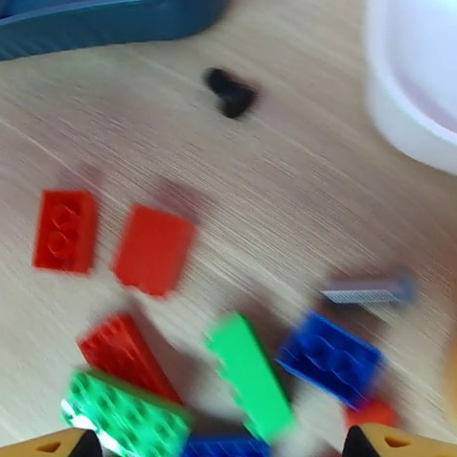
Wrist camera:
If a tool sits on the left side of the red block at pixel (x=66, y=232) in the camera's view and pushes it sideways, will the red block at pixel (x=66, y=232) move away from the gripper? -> no
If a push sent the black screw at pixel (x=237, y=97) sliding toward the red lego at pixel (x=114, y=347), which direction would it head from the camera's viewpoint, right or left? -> left
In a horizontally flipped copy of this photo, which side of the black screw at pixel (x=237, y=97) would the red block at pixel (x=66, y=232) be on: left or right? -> right
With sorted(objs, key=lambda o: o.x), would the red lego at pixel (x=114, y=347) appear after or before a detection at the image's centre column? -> before
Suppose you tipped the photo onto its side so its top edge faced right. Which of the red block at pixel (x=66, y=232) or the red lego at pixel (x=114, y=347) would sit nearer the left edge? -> the red lego
